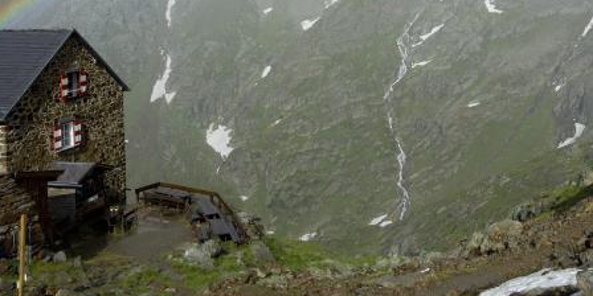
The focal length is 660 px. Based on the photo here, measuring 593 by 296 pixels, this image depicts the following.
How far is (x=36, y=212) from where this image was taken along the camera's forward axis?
90.6 ft

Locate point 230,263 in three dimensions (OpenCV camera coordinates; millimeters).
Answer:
(-2651, 4776, 27962)

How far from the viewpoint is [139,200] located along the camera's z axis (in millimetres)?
38461

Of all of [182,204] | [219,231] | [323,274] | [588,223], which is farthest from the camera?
[182,204]

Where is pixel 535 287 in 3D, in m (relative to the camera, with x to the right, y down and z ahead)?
(5.41, 3.17, 14.52)

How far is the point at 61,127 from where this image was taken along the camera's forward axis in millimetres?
36411

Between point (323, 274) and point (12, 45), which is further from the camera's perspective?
point (12, 45)

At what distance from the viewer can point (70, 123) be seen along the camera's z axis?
3729cm

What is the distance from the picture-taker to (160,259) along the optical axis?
28543 mm

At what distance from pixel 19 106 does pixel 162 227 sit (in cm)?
895

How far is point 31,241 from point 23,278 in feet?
17.2

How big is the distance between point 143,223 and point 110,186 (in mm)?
6452

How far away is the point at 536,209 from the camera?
2969 cm

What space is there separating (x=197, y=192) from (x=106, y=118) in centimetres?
764

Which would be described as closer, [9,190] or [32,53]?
[9,190]

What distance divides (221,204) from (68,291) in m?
14.1

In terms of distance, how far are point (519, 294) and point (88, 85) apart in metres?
30.3

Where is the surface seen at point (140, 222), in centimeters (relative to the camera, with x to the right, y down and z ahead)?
(-798, 384, 3547)

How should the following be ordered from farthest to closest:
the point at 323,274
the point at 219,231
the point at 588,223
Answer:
the point at 219,231, the point at 323,274, the point at 588,223

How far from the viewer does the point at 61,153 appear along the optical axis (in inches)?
1439

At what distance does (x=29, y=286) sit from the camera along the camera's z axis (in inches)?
932

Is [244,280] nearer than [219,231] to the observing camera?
Yes

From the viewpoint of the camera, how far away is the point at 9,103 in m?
32.4
